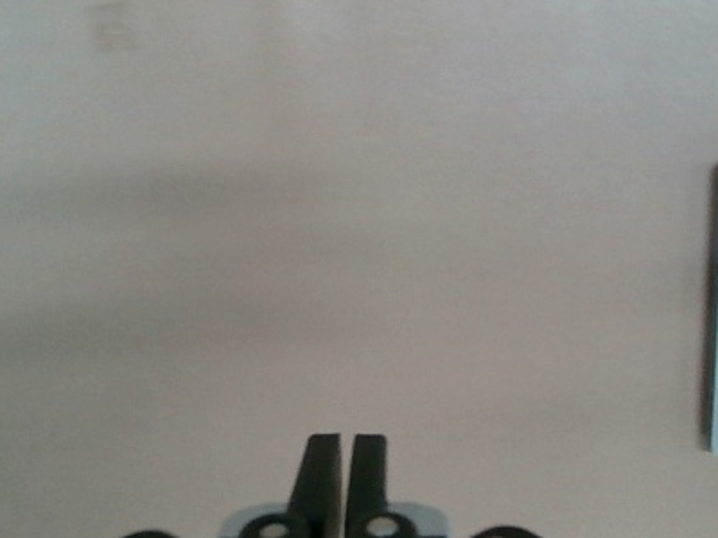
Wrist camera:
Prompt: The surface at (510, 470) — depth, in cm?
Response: 50.0

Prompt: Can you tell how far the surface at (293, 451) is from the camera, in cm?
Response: 49.5

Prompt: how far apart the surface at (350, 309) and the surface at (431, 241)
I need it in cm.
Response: 7.0

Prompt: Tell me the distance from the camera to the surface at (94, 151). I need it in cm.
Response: 44.0

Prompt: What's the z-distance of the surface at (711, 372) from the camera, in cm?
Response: 47.8

